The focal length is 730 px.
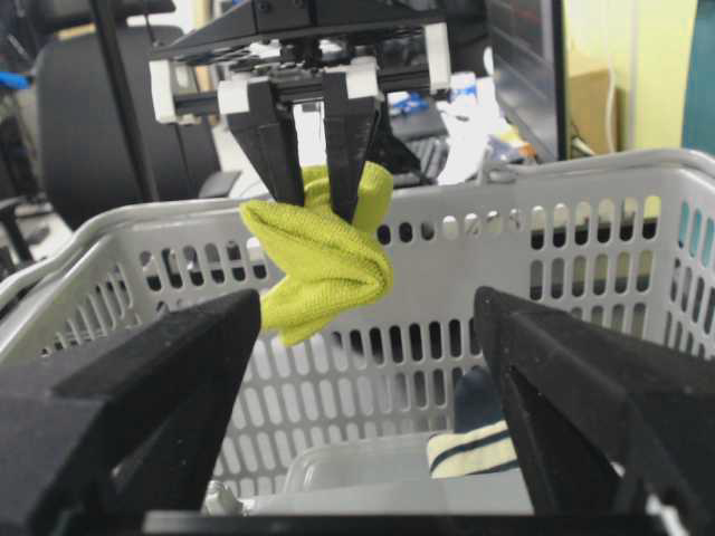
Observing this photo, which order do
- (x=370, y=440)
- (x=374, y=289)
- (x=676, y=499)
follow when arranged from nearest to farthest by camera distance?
(x=676, y=499)
(x=374, y=289)
(x=370, y=440)

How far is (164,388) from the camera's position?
0.336 ft

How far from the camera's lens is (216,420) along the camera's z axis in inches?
5.13

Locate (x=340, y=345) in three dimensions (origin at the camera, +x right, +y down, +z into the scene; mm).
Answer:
(-8, 42, 452)

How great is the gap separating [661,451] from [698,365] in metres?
0.024

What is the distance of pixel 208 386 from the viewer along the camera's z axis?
132 mm

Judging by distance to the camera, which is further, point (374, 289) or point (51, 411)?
point (374, 289)

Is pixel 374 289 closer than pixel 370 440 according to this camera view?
Yes

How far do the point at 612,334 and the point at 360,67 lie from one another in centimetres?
22.2

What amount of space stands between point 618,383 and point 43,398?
0.070 metres

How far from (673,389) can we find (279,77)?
0.266m

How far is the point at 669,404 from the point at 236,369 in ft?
0.268

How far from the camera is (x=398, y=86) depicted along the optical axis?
324 mm

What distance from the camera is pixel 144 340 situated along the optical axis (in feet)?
0.367

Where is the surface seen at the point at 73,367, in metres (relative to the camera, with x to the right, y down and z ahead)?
(-0.038, 0.012, 0.098)

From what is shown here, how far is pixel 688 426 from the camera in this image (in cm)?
8.0

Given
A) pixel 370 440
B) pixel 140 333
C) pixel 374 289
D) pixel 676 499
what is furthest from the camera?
pixel 370 440

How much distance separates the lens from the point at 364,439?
18.98 inches

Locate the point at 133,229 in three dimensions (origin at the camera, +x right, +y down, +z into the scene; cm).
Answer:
(-13.7, -3.0, 45.3)

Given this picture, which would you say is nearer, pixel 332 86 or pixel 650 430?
pixel 650 430

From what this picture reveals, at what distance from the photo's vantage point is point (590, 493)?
116mm

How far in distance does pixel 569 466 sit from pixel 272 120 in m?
0.227

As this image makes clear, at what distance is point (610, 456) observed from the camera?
89 mm
